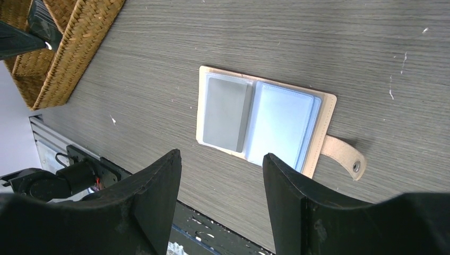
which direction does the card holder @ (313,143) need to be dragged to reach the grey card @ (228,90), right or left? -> Left
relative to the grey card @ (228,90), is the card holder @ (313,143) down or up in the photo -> Down
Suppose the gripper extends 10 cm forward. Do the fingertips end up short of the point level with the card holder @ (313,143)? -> No
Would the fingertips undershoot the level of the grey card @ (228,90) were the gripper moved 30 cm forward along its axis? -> No
